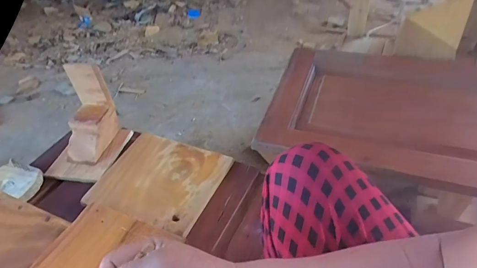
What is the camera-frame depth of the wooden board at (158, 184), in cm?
65.2
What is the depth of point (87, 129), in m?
0.632
